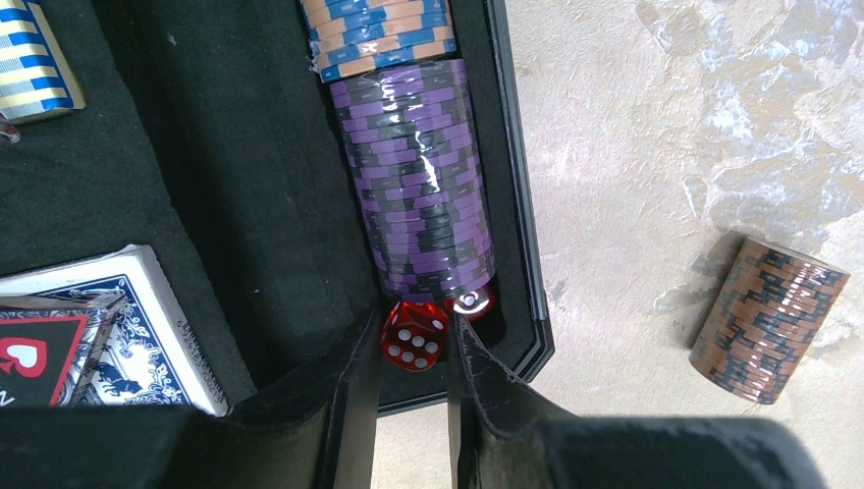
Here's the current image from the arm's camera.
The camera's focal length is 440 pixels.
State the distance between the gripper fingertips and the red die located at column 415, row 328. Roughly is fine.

9 mm

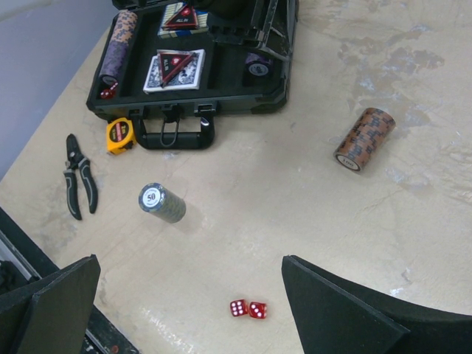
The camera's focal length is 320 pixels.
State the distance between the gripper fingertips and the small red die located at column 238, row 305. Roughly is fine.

261 mm

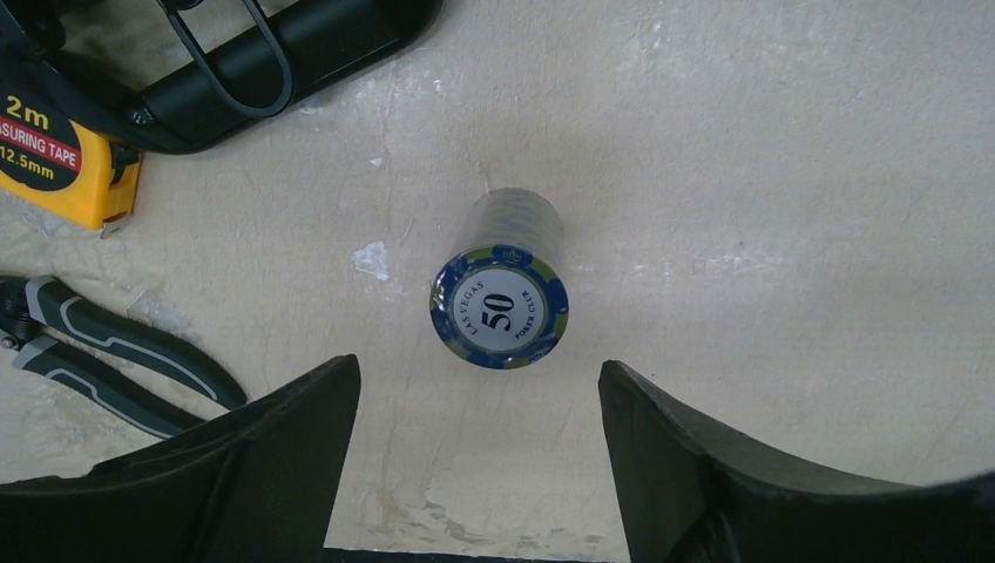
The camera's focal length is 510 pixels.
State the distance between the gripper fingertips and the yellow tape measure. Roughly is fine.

174 mm

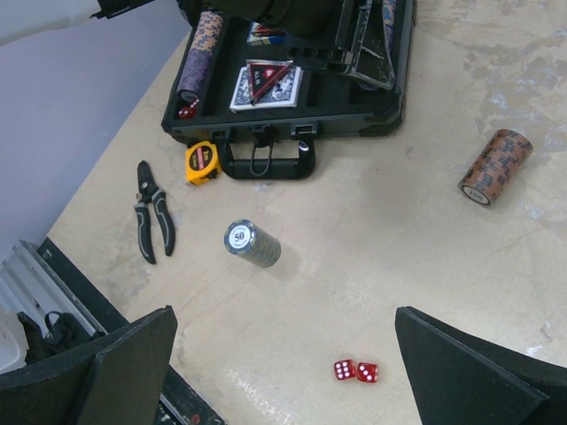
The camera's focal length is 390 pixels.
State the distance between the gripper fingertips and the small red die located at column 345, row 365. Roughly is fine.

261 mm

